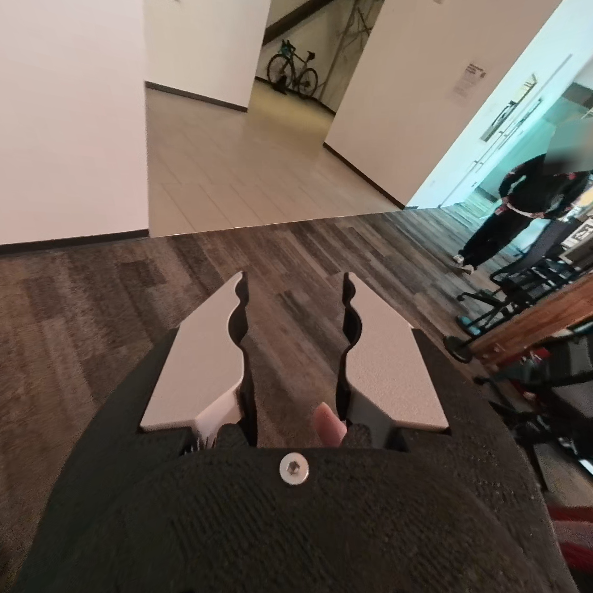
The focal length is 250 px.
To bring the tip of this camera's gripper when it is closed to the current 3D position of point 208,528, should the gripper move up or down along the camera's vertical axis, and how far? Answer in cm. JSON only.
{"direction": "down", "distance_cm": 5.3}

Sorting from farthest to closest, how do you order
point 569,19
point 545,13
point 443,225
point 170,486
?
point 443,225
point 569,19
point 545,13
point 170,486

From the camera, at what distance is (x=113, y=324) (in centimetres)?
114.2

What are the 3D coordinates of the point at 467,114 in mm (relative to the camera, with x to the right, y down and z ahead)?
(2129, -2272, 3104)

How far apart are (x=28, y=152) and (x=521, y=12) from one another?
4.445 metres

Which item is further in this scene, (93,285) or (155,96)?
(155,96)

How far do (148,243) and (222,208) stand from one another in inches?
28.86

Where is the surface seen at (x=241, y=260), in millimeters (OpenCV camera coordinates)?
(-384, -251, 1753)

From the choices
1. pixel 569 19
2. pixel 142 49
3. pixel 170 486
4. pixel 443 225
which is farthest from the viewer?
pixel 443 225

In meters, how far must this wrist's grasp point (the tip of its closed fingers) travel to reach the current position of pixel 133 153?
1.435

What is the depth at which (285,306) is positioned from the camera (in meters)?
1.635

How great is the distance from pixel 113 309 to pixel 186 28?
3740 millimetres

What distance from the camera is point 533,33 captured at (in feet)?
8.444

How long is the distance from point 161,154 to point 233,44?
2.399 metres

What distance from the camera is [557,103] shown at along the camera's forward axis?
4551 millimetres

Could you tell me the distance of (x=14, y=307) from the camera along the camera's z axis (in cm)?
103.4

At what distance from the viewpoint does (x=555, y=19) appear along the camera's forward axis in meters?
2.560

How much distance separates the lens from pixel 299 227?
2361 millimetres

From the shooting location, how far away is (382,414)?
64 mm

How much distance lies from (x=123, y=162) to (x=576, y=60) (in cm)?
633.6

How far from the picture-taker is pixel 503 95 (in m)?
3.135

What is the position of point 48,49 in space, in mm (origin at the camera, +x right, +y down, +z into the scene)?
(-814, -811, 817)

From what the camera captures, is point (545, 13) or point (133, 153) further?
point (545, 13)

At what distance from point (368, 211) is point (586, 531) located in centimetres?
317.4

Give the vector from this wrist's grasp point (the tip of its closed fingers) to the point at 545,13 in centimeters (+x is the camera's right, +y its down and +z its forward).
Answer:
(248.8, -281.0, 232.8)

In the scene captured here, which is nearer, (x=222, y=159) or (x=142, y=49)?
(x=142, y=49)

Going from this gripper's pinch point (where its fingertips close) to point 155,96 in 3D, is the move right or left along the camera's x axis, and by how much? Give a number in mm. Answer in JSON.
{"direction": "left", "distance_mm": 1739}
